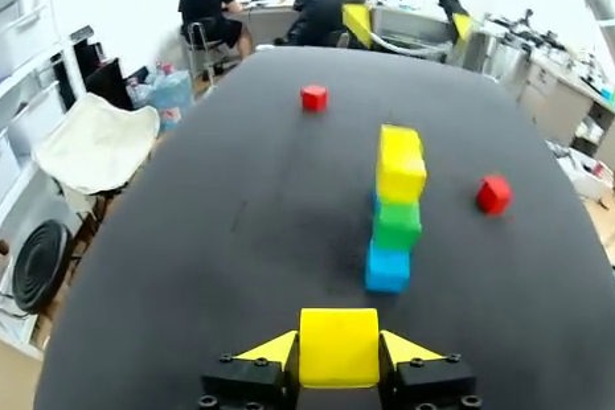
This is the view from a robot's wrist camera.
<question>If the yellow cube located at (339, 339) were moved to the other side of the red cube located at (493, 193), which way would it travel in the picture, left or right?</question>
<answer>right</answer>
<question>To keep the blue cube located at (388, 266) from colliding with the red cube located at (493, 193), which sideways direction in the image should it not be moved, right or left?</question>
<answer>right</answer>
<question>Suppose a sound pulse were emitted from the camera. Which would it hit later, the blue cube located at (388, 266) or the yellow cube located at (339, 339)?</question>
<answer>the blue cube</answer>
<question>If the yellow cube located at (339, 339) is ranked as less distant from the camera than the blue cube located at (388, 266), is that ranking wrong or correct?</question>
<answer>correct</answer>
